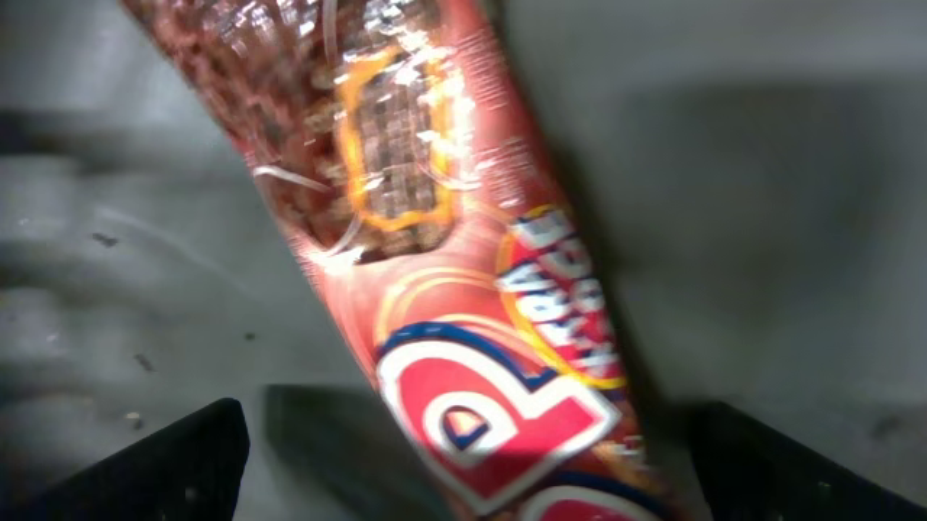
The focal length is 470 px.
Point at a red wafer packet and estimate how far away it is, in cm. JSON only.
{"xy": [358, 94], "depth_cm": 7.1}
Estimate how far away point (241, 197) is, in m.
0.088
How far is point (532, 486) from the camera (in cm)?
7.7
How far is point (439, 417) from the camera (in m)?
0.078
